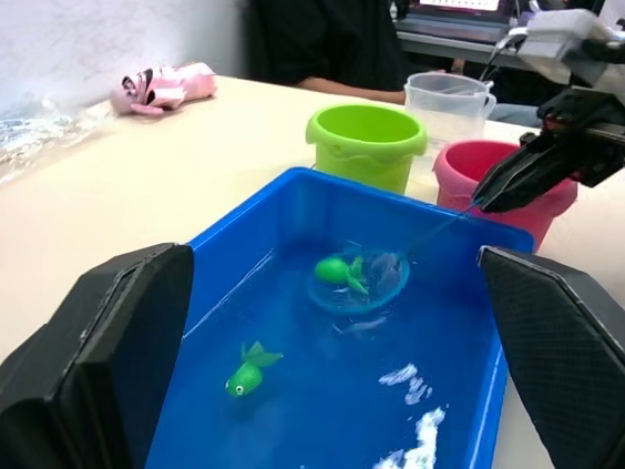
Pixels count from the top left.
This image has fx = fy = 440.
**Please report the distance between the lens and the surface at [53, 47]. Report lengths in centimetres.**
I'd estimate 64 centimetres.

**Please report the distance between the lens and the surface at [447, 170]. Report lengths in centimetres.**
I'd estimate 32 centimetres.

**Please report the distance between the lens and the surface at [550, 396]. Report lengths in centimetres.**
I'd estimate 7 centimetres.

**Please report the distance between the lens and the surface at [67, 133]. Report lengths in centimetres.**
I'd estimate 58 centimetres.

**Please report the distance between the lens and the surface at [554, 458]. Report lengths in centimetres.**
I'd estimate 7 centimetres.

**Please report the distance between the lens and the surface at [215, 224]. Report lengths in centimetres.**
I'd estimate 29 centimetres.

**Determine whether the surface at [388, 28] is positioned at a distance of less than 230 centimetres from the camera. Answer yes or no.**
yes

